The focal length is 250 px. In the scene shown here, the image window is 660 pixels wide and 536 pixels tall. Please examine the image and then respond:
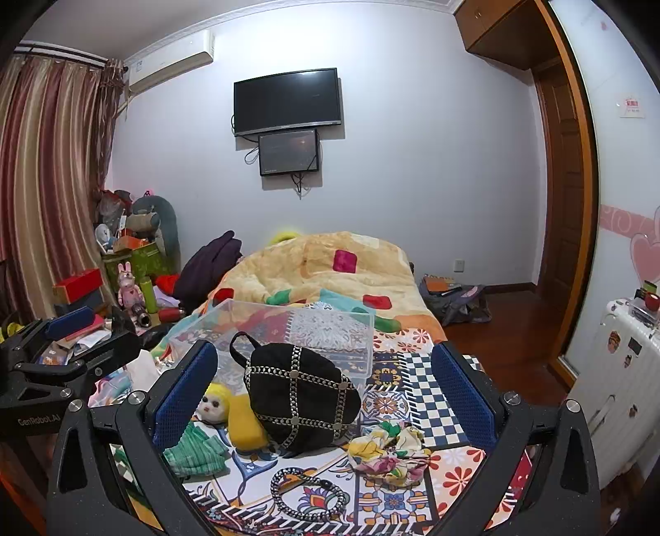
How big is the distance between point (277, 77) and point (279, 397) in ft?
5.98

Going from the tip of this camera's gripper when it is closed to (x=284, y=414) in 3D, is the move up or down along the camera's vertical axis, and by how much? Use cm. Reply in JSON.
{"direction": "down", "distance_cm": 9.2}

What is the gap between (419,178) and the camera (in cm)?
156.3

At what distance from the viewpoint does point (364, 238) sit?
1.00 meters

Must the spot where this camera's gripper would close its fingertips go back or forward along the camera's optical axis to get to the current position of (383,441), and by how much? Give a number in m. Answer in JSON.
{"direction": "forward", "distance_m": 0.082}

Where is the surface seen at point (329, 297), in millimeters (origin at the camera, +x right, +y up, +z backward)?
(19, -63, -688)

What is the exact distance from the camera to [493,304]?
1.66 m

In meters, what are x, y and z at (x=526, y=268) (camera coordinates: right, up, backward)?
(1.789, 0.044, -1.714)

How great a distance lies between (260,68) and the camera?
1.35 m

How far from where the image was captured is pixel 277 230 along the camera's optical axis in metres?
1.75

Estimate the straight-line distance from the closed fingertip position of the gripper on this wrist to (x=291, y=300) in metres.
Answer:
0.64

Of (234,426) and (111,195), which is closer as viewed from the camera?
(234,426)

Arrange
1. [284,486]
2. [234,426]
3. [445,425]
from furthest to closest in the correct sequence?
1. [445,425]
2. [234,426]
3. [284,486]

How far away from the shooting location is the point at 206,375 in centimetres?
9.1

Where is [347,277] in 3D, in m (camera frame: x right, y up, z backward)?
(0.080, -0.012, -0.842)

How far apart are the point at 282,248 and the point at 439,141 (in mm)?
1355

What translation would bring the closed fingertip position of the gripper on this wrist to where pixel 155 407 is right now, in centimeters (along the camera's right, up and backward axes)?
(-5.3, -0.5, 7.1)

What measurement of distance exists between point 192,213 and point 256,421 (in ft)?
6.14

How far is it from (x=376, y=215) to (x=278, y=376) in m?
1.58

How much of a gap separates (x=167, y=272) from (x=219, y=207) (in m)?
0.64

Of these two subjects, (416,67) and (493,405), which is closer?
(493,405)

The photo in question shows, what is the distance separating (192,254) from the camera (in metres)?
1.83

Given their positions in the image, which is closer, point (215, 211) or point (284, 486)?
point (284, 486)

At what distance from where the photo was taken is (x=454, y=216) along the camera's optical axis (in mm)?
1631

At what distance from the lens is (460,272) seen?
1770mm

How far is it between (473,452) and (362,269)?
0.75 meters

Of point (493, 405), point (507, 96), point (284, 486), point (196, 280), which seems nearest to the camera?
point (493, 405)
